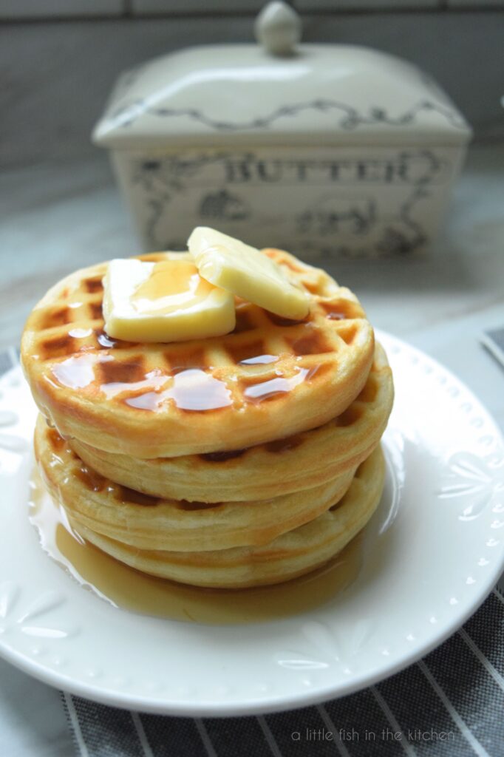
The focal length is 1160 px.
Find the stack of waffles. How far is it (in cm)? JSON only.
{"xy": [212, 434], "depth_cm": 32.6}
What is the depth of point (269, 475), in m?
0.33
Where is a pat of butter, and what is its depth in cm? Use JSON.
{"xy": [163, 303], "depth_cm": 35.2}
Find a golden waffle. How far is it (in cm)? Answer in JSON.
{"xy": [196, 373], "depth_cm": 34.0}
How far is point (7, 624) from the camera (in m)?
0.33
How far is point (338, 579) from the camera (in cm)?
35.2
